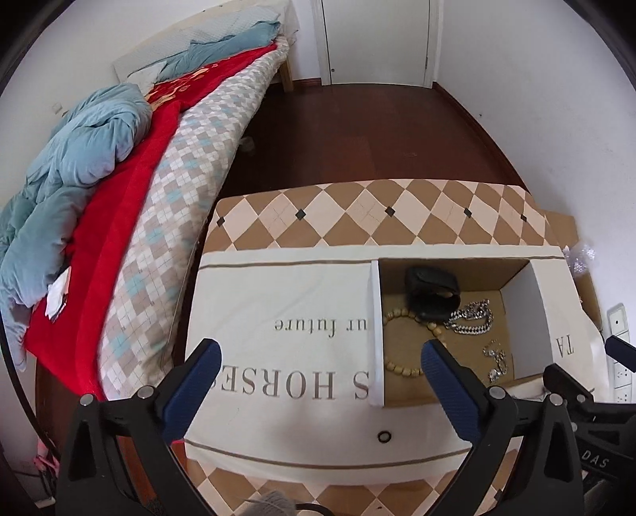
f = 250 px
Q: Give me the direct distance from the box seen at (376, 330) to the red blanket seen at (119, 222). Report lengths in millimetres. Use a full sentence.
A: A string stretched from the box seen at (376, 330) to the red blanket seen at (119, 222) would measure 424 mm.
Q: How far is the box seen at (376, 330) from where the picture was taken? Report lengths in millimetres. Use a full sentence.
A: The range from the camera to the box seen at (376, 330) is 176 mm.
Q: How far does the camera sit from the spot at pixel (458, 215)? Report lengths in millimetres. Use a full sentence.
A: Along the camera's viewing axis, the spot at pixel (458, 215) is 303 mm out.
